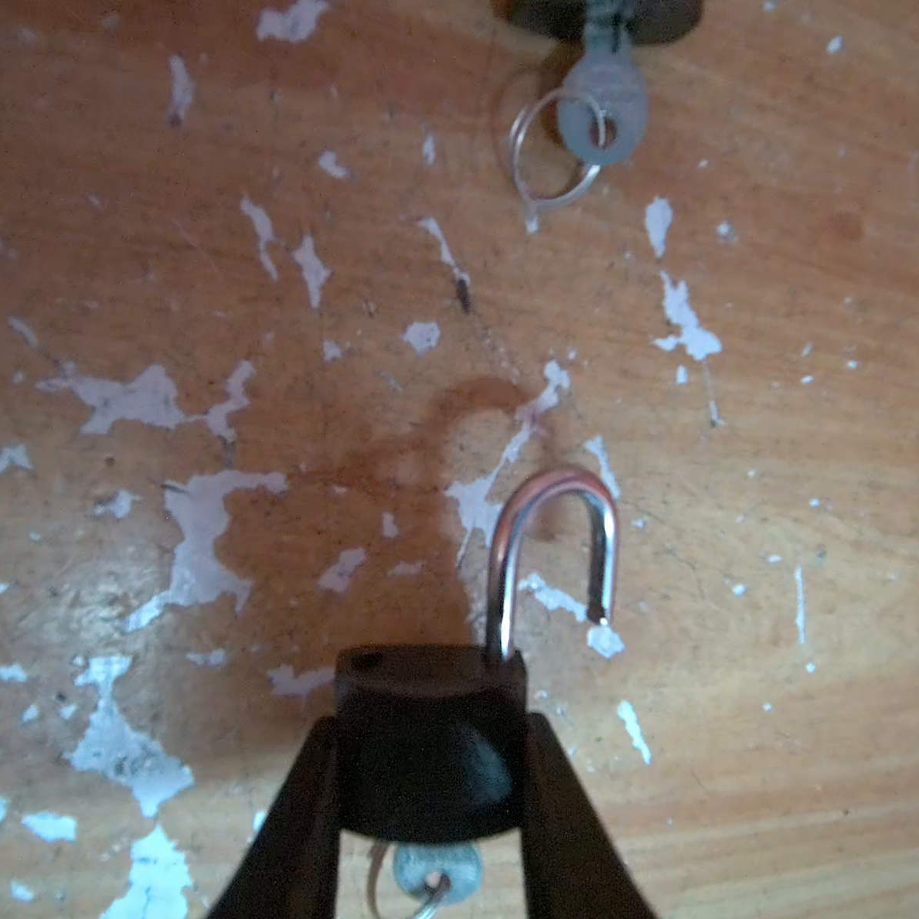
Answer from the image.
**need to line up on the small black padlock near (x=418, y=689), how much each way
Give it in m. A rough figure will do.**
Move 0.00 metres left and 0.02 metres up to align with the small black padlock near (x=418, y=689).

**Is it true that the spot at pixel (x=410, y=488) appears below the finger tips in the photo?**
No.

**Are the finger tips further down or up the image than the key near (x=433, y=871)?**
In the image, the finger tips appear further up.

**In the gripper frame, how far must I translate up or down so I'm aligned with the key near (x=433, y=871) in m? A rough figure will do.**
The key near (x=433, y=871) is 0.04 metres down.

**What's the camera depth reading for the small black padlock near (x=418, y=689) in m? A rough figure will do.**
The small black padlock near (x=418, y=689) sits about 0.08 metres away.

